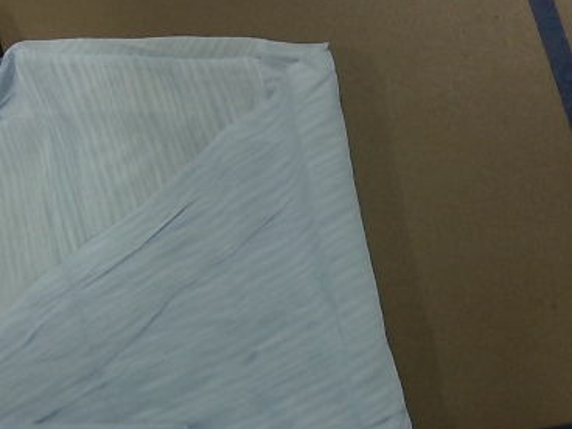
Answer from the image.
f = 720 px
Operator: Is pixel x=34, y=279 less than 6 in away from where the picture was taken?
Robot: no
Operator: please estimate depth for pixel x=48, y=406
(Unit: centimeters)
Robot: about 36.9 cm
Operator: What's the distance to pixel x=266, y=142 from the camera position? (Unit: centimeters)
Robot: about 35.5 cm
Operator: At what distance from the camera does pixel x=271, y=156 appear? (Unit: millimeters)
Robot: about 353 mm
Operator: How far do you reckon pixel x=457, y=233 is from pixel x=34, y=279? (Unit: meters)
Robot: about 0.222 m
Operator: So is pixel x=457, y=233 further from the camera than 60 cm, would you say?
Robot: no
